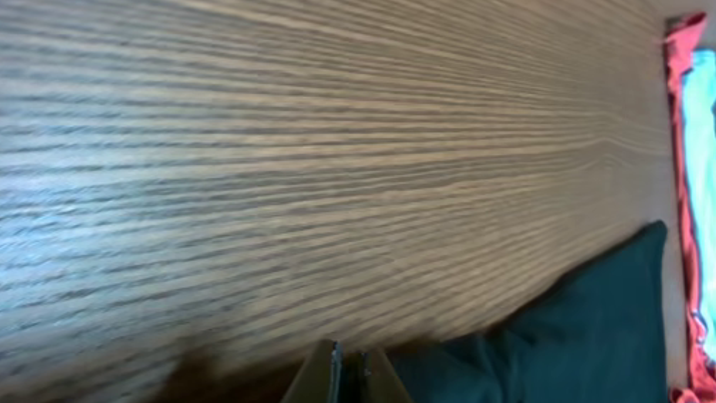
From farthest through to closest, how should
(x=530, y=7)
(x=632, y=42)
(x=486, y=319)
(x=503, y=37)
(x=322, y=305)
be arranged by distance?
(x=632, y=42) → (x=530, y=7) → (x=503, y=37) → (x=486, y=319) → (x=322, y=305)

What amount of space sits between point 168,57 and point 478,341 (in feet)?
0.540

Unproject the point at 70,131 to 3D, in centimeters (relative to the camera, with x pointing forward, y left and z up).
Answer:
(9.2, 5.8, 1.4)

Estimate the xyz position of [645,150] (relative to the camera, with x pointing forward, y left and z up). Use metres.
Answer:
(0.460, -0.285, 0.051)

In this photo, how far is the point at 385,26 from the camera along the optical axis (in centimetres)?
16.7

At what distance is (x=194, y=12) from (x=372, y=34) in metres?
0.068

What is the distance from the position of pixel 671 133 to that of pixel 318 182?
1.909ft

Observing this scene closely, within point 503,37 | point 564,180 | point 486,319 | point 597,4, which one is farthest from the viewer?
point 597,4

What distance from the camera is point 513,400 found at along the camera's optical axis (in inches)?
8.63

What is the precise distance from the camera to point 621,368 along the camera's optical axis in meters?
0.370

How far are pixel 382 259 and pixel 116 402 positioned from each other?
0.299ft

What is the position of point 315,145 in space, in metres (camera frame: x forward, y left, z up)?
(0.140, 0.013, 0.017)

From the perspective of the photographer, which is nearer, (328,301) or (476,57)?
(328,301)

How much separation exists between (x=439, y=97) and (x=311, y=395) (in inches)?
5.81

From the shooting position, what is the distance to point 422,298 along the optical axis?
178 mm

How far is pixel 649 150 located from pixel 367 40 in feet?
1.419

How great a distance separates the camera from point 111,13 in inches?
3.88

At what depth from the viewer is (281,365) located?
0.129m

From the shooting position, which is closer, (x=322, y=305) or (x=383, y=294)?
(x=322, y=305)

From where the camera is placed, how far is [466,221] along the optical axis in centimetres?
20.4

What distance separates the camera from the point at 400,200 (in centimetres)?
17.0

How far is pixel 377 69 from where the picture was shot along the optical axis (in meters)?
0.163

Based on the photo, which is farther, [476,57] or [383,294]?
[476,57]
